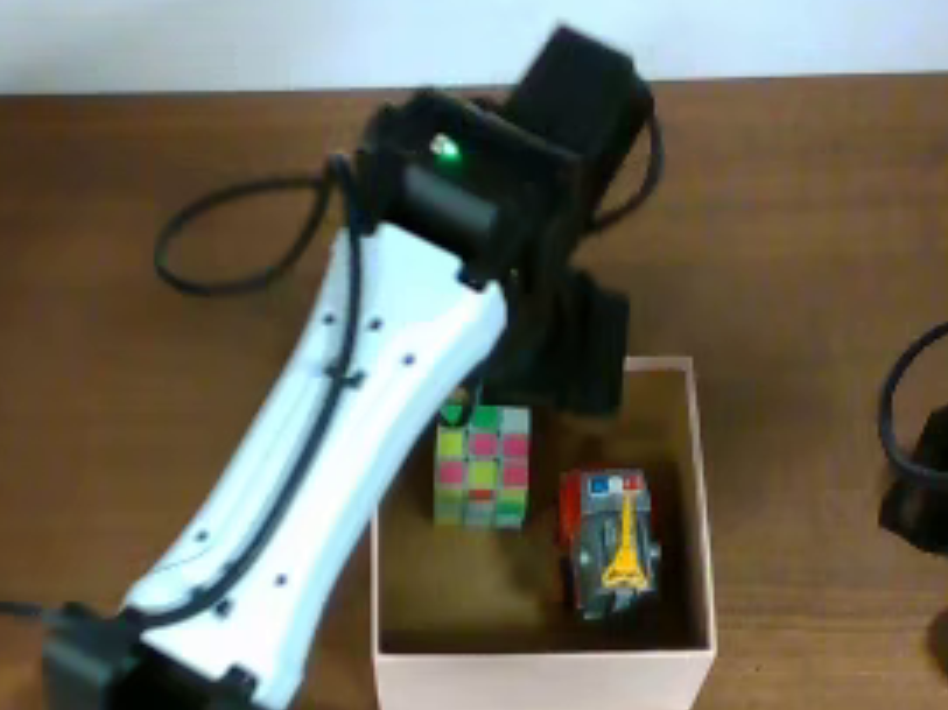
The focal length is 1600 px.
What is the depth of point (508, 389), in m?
0.76
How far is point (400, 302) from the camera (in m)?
0.58
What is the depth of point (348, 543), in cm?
59.6
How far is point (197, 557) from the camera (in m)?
0.57
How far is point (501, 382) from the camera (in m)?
0.76
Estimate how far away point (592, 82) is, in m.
0.66
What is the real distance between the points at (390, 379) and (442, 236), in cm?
5.7
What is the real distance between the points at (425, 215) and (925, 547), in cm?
26.8
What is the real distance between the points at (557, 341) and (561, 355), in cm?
0.7
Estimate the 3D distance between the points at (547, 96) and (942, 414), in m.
0.22
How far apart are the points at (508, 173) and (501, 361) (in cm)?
15.9
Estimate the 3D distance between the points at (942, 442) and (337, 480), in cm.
28.2
